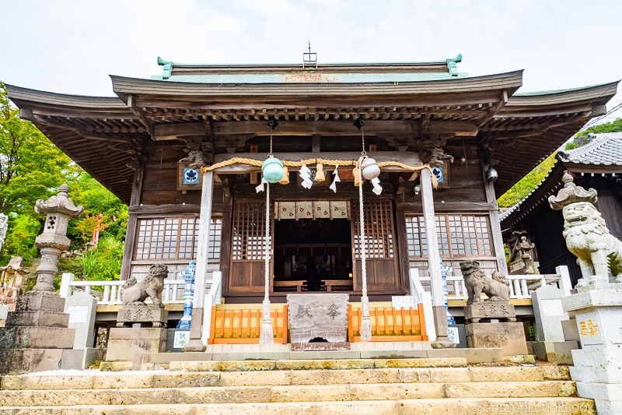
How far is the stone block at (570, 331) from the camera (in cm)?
543.4
